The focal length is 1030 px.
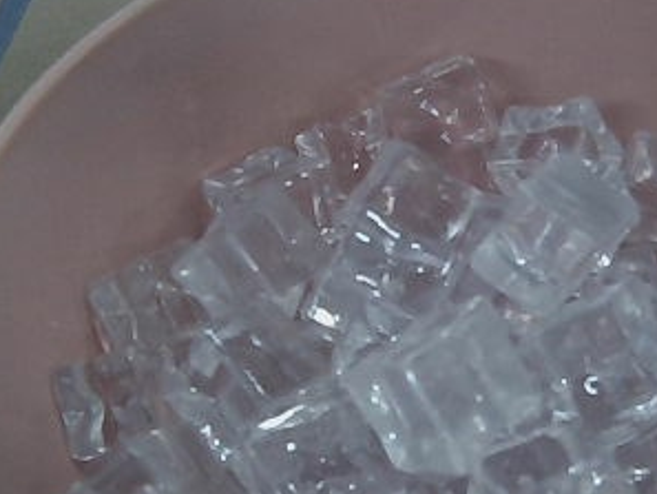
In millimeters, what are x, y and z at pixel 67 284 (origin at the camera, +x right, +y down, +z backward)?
(-51, 8, -208)

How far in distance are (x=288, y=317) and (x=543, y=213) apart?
0.189 feet

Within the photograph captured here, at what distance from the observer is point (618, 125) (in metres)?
0.25

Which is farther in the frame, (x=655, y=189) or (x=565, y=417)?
(x=655, y=189)

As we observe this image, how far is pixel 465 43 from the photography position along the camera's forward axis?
253mm

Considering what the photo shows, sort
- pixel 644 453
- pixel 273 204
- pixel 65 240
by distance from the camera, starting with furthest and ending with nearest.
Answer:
pixel 273 204
pixel 65 240
pixel 644 453

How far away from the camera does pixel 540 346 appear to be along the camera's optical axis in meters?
0.20

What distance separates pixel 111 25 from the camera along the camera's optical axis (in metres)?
0.22

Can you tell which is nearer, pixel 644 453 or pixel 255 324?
pixel 644 453

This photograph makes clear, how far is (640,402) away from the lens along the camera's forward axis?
0.19 metres

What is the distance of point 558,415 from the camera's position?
0.19m

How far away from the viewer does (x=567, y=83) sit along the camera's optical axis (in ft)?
0.83

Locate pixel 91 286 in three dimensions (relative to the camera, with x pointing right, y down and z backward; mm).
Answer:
(-48, 8, -215)

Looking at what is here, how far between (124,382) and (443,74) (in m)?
0.11

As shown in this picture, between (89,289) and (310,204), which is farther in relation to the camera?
(310,204)

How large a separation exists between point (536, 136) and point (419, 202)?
1.38 inches

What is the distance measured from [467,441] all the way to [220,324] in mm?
59

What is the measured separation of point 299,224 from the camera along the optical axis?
0.23m

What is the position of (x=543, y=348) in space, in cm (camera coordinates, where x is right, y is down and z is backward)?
(4.1, 2.0, -19.5)

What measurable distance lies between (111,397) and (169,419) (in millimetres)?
13

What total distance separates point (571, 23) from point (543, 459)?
115 mm

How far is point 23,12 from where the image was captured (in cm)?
38.5

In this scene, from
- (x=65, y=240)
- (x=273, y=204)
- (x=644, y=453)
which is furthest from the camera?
(x=273, y=204)
